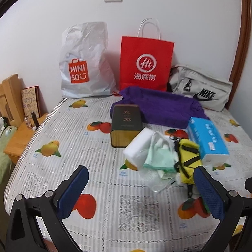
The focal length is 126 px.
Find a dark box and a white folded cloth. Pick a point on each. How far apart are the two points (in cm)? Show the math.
Dark box: at (126, 125), depth ≈ 30.3 cm
White folded cloth: at (137, 146), depth ≈ 26.4 cm
Offset in the image plane ≈ 5.5 cm
Depth offset = 30.3 - 26.4 = 3.9 cm
Total distance = √(offset in the image plane² + depth offset²) = √(5.5² + 3.9²) = 6.7 cm
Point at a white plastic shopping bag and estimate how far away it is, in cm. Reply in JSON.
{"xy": [84, 64], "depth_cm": 38.8}
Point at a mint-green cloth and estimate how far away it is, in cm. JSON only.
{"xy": [160, 158], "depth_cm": 26.0}
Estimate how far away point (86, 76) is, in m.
0.422
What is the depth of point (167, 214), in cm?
20.5
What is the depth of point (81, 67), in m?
0.393
